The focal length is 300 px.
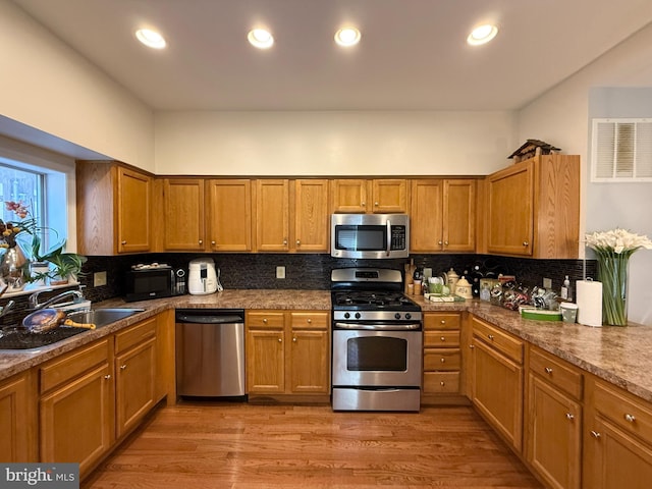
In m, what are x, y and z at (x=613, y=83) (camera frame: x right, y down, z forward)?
(1.97, -1.10, 2.04)

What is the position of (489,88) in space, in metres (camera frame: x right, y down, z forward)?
(1.35, -1.30, 2.47)

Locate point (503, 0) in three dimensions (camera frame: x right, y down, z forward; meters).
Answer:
(0.92, -1.27, 1.55)

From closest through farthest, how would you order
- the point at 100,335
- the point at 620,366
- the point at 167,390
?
the point at 620,366
the point at 100,335
the point at 167,390

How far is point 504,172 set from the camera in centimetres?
258

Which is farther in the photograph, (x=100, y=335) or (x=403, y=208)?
(x=403, y=208)

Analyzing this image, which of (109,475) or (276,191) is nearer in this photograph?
(109,475)

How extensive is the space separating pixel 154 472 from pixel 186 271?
1.78 m

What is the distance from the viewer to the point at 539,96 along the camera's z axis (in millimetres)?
2604

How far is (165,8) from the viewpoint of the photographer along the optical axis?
1.62 metres

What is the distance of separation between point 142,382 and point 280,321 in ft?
3.64

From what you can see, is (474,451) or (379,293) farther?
(379,293)

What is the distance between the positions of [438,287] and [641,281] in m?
1.40

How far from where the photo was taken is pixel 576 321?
6.60 ft

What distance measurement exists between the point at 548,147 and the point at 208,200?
2.96 metres

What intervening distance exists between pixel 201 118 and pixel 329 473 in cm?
318

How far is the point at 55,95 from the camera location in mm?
1837

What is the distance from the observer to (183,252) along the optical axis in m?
2.98

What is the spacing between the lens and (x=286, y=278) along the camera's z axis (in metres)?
3.25

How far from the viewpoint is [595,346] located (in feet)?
5.16

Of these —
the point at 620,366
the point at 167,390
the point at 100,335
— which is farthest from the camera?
the point at 167,390

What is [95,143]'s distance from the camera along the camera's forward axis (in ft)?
7.16

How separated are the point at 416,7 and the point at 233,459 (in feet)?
9.67
